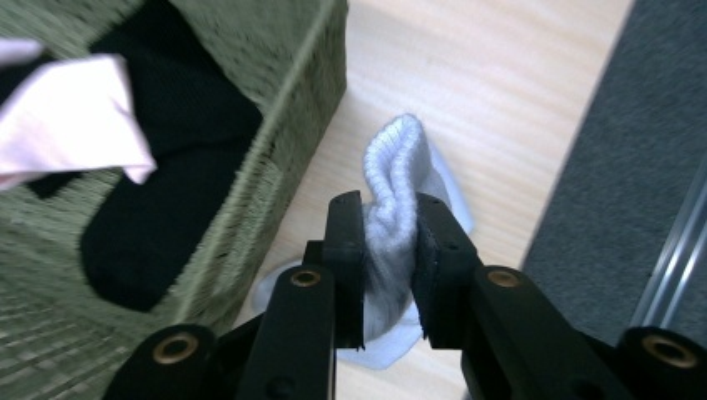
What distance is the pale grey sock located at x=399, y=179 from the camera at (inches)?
About 3.6 in.
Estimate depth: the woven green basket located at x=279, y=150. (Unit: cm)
About 18.6 cm.
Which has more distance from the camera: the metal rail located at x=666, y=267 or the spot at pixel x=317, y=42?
The metal rail located at x=666, y=267.
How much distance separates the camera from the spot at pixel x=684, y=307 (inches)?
About 35.6 in.
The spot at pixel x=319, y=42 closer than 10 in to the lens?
Yep.
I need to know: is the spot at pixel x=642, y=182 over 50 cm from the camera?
Yep.
